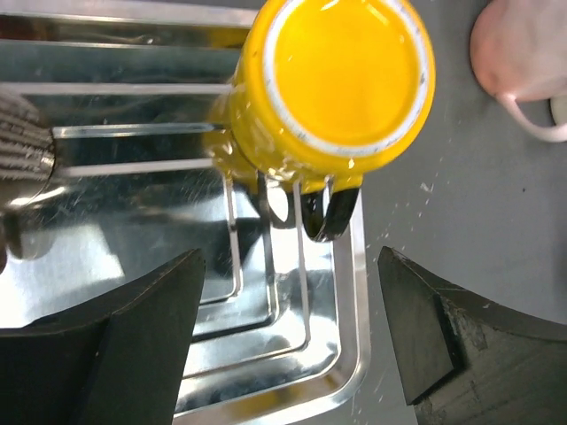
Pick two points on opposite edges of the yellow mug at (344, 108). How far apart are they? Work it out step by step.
Actual size ≈ 7.7 cm
Endpoints: (248, 34), (401, 152)
Size in pixels = √((401 − 248)² + (152 − 34)²) = 193 px
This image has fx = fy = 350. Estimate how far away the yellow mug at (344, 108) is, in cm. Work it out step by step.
Depth = focal length × actual size ÷ size in pixels = 350 × 7.7 ÷ 193 = 14.0 cm
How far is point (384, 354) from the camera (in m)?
0.261
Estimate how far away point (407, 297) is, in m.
0.113
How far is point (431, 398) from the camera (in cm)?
9.4
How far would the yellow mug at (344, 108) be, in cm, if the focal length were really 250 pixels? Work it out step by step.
Depth = focal length × actual size ÷ size in pixels = 250 × 7.7 ÷ 193 = 10.0 cm
